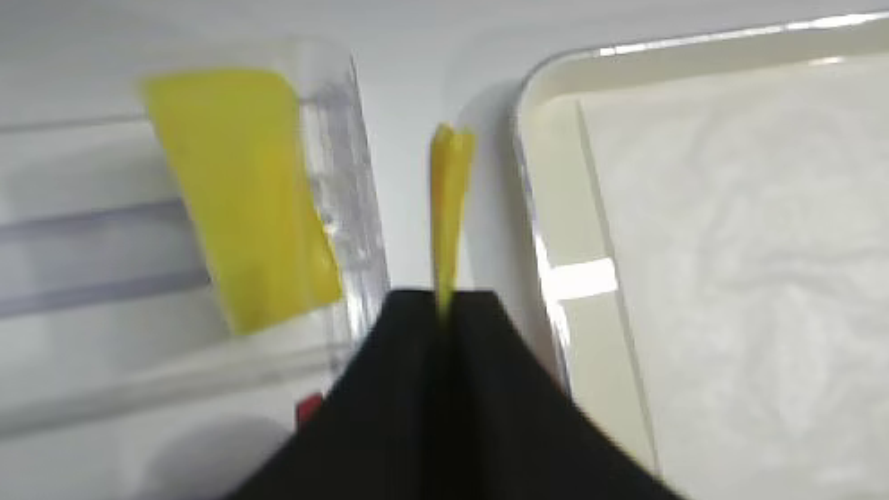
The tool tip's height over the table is 20.4 centimetres.
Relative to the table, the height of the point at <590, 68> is 1.6 centimetres.
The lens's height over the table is 32.8 centimetres.
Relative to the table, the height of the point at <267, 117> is 5.9 centimetres.
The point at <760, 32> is 1.6 centimetres above the table.
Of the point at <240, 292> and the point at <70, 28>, the point at <70, 28> is lower.
